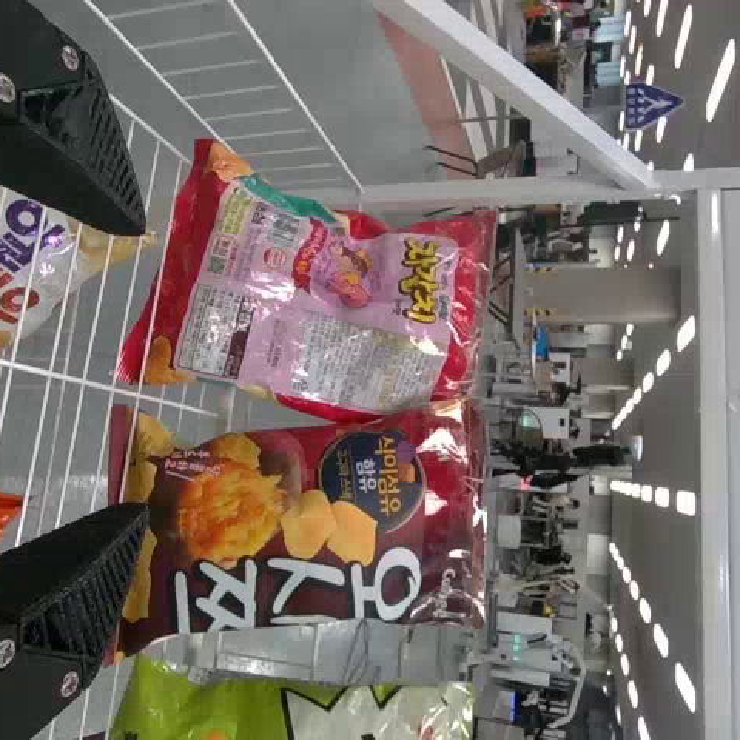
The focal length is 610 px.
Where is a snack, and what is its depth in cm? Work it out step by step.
Position in the image: (339, 316)
Endpoints: (165, 260), (478, 339)
Apparent span = √((478 − 165)² + (339 − 260)²) = 323 px
Physical span ≈ 21.9 cm
Distance = focal length × physical span ÷ apparent span = 610 × 21.9 ÷ 323 = 41.4 cm
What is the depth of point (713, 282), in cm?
39.0
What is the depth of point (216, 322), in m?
0.39
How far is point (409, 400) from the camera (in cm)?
41.9
